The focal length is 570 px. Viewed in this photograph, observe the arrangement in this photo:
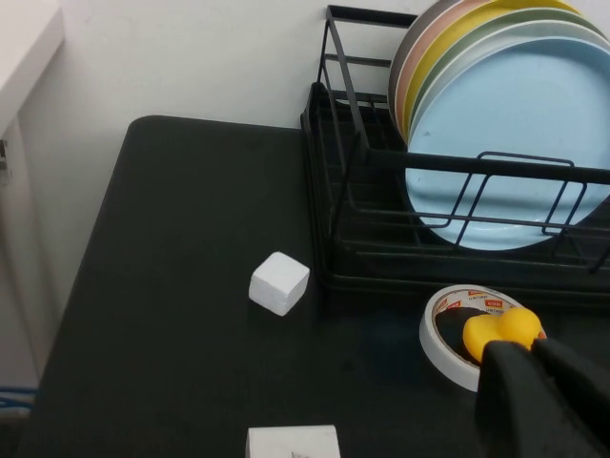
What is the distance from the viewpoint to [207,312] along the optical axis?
1.505ft

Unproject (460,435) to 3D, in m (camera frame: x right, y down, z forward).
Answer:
(0.110, 0.138, 0.401)

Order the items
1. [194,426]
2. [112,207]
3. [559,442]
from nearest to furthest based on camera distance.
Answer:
[559,442]
[194,426]
[112,207]

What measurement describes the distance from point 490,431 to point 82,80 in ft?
2.277

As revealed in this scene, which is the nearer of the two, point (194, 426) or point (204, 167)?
point (194, 426)

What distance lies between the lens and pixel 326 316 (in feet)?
1.548

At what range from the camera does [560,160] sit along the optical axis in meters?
0.521

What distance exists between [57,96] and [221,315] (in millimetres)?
410

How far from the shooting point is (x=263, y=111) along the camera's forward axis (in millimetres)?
731

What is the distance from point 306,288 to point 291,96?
1.038 ft

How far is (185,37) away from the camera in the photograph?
66.6 cm

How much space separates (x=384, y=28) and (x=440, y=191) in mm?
258

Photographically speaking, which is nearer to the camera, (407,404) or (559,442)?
(559,442)

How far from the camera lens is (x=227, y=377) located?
41.4 centimetres

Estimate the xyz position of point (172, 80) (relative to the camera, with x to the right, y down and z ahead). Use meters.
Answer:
(-0.157, -0.189, 0.699)

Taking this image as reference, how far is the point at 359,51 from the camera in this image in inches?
27.59

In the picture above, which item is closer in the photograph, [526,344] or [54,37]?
[526,344]

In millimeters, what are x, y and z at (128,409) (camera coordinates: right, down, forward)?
(-115, 114, 383)

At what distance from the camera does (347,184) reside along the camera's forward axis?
0.468 meters

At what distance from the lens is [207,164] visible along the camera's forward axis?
62.3 centimetres

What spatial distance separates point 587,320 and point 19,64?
0.568m

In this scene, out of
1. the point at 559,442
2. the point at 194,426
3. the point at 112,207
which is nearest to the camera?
the point at 559,442

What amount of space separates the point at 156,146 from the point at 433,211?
0.309m
